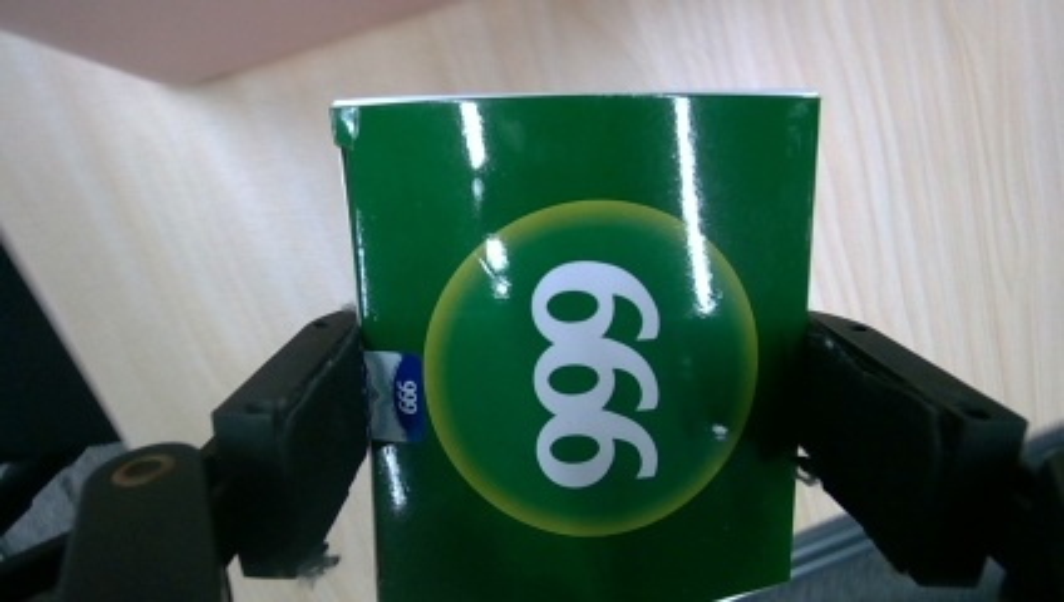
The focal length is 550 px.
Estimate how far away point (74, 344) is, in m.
0.226
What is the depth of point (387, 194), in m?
0.077
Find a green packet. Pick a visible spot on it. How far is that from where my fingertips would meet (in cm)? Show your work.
Where the fingertips would meet: pixel (574, 332), depth ≈ 11.2 cm
Green packet: pixel (580, 227), depth ≈ 7.8 cm
Ahead = object depth - fingertip depth = 7.8 - 11.2 = -3.4 cm
Right of the fingertips ≈ -0.2 cm
Down from the fingertips ≈ -1.7 cm
Distance = √(ahead² + right² + down²) = √((-3.4)² + (-0.2)² + (-1.7)²) = 3.8 cm
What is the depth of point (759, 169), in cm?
8.0
